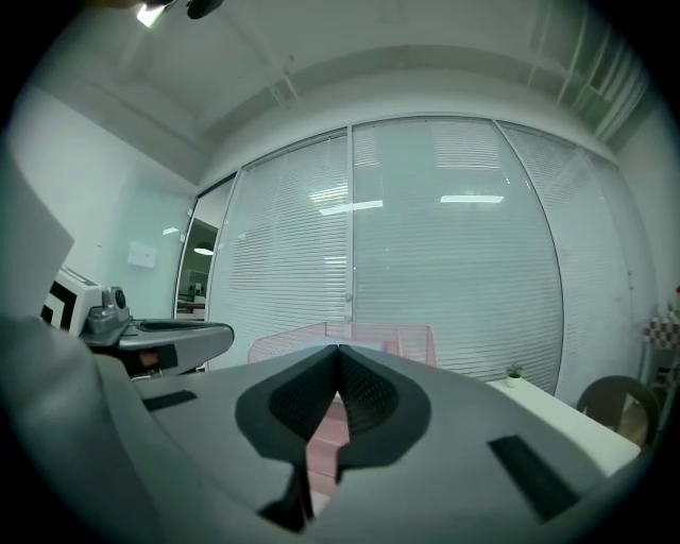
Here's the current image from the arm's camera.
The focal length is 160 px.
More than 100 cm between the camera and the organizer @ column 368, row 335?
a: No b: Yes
a
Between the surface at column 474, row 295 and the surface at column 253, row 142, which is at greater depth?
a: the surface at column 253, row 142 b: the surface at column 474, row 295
a
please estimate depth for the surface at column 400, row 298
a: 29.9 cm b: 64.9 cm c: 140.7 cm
b
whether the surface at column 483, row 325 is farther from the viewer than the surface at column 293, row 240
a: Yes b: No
b
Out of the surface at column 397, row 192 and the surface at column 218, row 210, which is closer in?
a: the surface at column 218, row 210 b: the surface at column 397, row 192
b
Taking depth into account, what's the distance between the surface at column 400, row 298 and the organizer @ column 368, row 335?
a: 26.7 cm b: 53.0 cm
a
